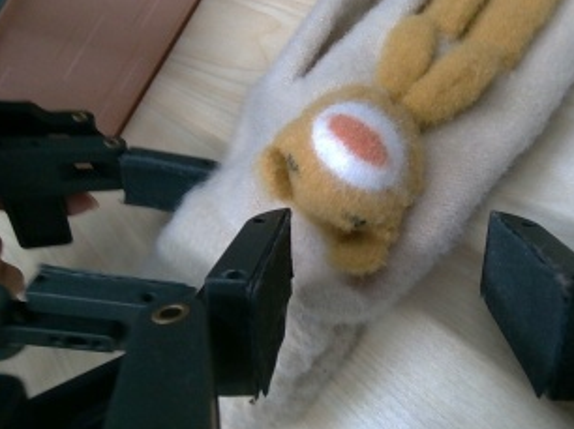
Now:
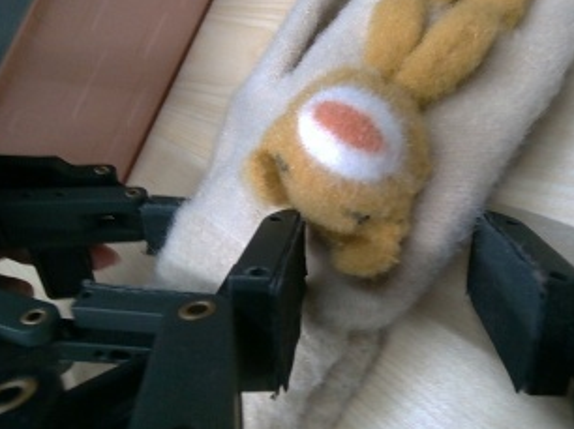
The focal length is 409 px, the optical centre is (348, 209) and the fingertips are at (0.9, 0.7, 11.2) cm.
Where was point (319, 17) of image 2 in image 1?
[333, 25]
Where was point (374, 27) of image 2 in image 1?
[387, 50]
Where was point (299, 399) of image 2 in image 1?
[289, 384]
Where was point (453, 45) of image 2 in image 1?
[456, 79]
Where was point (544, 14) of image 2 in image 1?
[538, 61]
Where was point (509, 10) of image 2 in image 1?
[508, 53]
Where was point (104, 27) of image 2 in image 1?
out of view
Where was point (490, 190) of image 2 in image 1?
[472, 211]
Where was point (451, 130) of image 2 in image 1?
[445, 153]
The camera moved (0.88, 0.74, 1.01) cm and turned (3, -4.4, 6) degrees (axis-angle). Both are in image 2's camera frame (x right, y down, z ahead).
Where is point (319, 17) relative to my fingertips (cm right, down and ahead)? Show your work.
Match in image 1: (333, 25)
Lens distortion: small
With the camera's turn undone = (333, 25) rotated by (-3, 4.4, -6) degrees = (347, 51)
Shift in y = 51 − 17 = 34 px
Pixels from centre = 51 − 209 = -158 px
Depth = (focal length × move down − pixels from centre × move ahead) ÷ shift = (409 × 0.74 − (-158) × 1.01) ÷ 34 = (302.66 − (-159.58)) ÷ 34 = 462.24 ÷ 34 = 13.6 cm
Right of the camera = (x − centre x) × depth ÷ focal length = (319 − 348) × 13.6 ÷ 409 = -1.0 cm
Down from the camera = (y − centre y) × depth ÷ focal length = (17 − 209) × 13.6 ÷ 409 = -6.4 cm
From the fingertips = (right, down, depth) − fingertips = (-1.0, -6.4, 13.6) − (0.9, 0.7, 11.2) = (-1.9, -7.1, 2.4) cm
Between the fingers? no
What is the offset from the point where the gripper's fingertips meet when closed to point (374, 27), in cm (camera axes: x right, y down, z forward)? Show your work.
Match in image 1: (387, 50)
Lens distortion: small
With the camera's turn undone = (387, 50) rotated by (-3, 4.4, -6) degrees = (402, 68)
Shift in y = 68 − 27 = 41 px
Pixels from centre = 68 − 209 = -141 px
Depth = (focal length × move down − pixels from centre × move ahead) ÷ shift = (409 × 0.74 − (-141) × 1.01) ÷ 41 = (302.66 − (-142.41)) ÷ 41 = 445.07 ÷ 41 = 10.9 cm
Right of the camera = (x − centre x) × depth ÷ focal length = (374 − 348) × 10.9 ÷ 409 = 0.7 cm
Down from the camera = (y − centre y) × depth ÷ focal length = (27 − 209) × 10.9 ÷ 409 = -4.9 cm
From the fingertips = (right, down, depth) − fingertips = (0.7, -4.9, 10.9) − (0.9, 0.7, 11.2) = (-0.2, -5.6, -0.3) cm
Between the fingers? no
